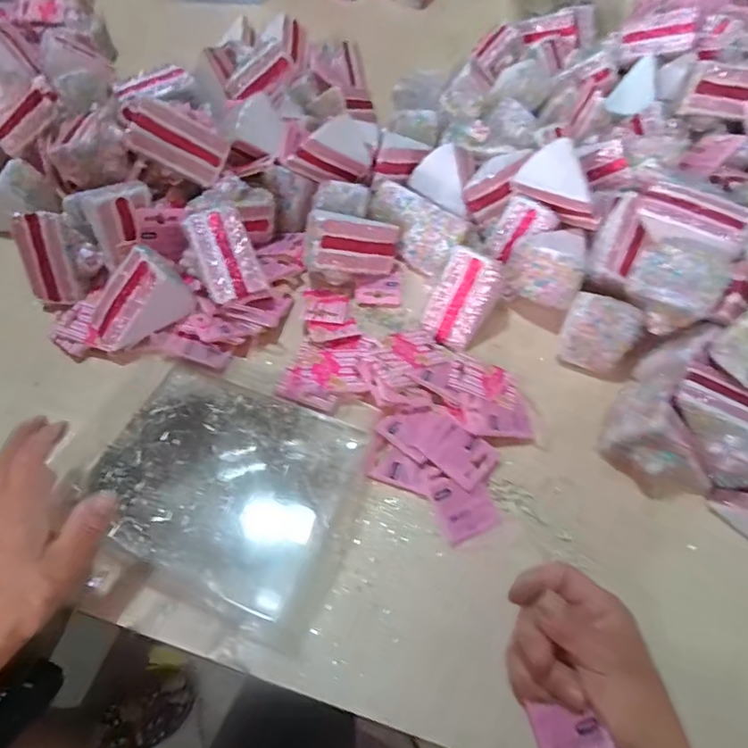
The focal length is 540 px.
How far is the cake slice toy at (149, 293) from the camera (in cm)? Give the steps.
Endpoints: (168, 261), (98, 350)
Real size ≈ 10.4 cm
Apparent size = √((168 - 98)² + (350 - 261)²) = 113 px
Distance from the camera = focal length × real size / apparent size = 540 × 10.4 / 113 = 49.7 cm
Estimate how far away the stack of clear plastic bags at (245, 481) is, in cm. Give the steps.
Endpoints: (106, 447), (346, 541)
Real size ≈ 20.9 cm
Apparent size = √((346 - 106)² + (541 - 447)²) = 258 px
Distance from the camera = focal length × real size / apparent size = 540 × 20.9 / 258 = 43.7 cm
